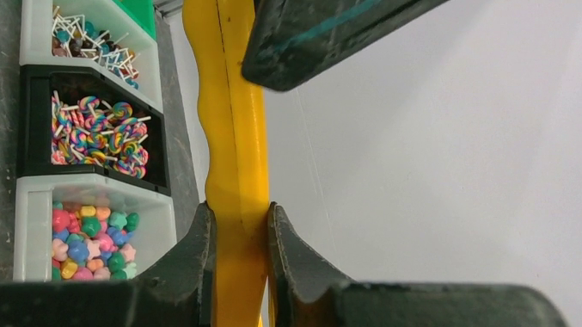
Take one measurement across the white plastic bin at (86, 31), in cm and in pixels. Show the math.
Actual size: about 18.5 cm
Edges: (22, 11), (157, 55)
Apparent size = sqrt((157 - 22)^2 + (55 - 11)^2) = 142 px
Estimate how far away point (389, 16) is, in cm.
8.3
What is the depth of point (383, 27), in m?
0.08
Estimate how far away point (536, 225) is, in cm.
58.8
